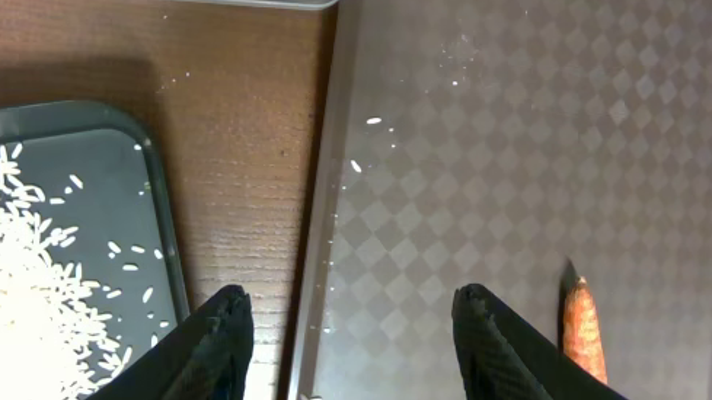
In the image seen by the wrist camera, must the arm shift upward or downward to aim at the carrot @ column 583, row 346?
down

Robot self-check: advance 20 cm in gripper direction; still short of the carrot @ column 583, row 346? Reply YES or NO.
NO

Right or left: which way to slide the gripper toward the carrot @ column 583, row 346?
right

